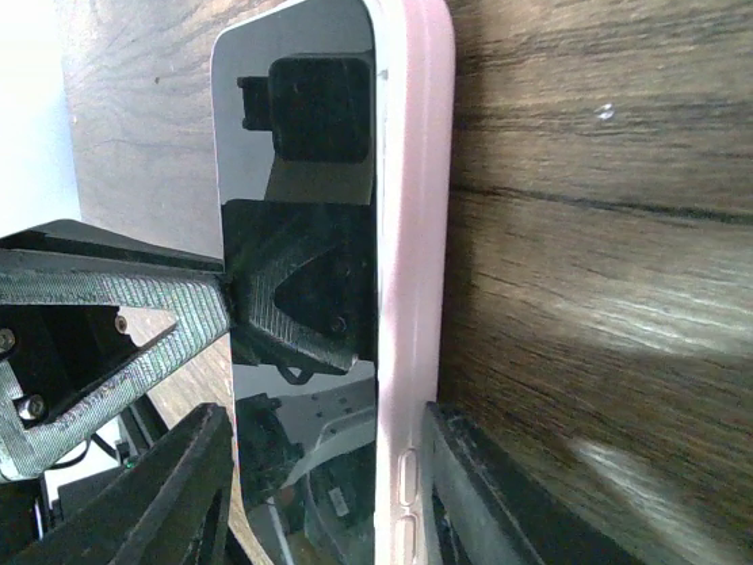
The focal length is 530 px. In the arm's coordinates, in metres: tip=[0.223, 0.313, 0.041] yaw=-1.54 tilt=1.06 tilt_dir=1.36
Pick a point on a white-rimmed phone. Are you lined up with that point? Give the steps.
White-rimmed phone: at (333, 83)
Spot straight below the gripper: (368, 422)
Error right in the picture ≈ -0.009 m
Error up in the picture ≈ 0.062 m
Picture right, in the arm's axes = (cos(yaw), sin(yaw)) = (cos(-1.54), sin(-1.54)) = (0.031, -1.000)
Picture up, in the arm's axes = (-sin(yaw), cos(yaw)) = (1.000, 0.031)
Move = error right × picture right + error up × picture up = -0.009 × (0.031, -1.000) + 0.062 × (1.000, 0.031) = (0.062, 0.011) m
Target = tip + move = (0.223, 0.313) + (0.062, 0.011) = (0.285, 0.324) m
Length of the move = √(0.062² + 0.011²) = 0.063 m
Lined up (within 0.02 m)? 0.063 ≥ 0.02, so no
